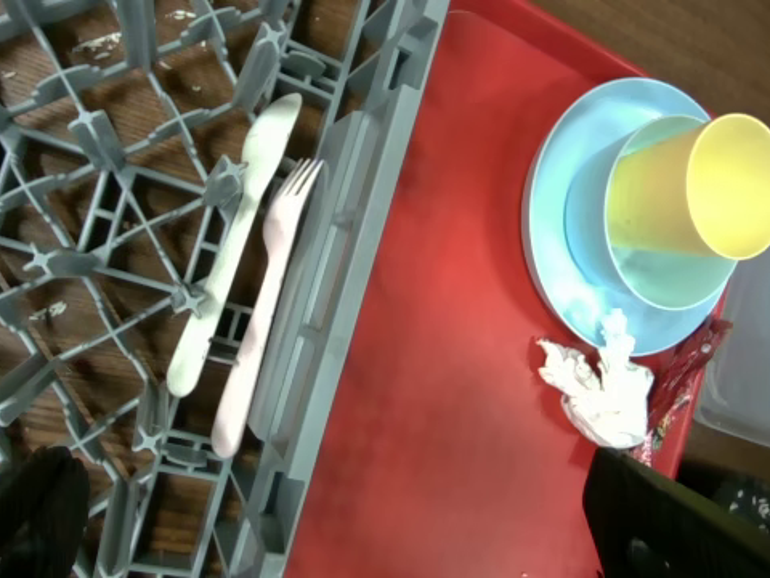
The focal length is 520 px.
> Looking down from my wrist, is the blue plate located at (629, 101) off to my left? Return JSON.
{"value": false}
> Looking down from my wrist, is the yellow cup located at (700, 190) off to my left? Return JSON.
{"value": false}
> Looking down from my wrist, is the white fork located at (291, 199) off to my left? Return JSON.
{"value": true}
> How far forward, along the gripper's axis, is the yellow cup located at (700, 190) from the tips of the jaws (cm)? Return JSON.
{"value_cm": 19.9}
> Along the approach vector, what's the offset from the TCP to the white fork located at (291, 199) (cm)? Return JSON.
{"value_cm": 18.1}
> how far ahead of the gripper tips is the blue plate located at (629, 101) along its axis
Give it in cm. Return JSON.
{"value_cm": 29.4}
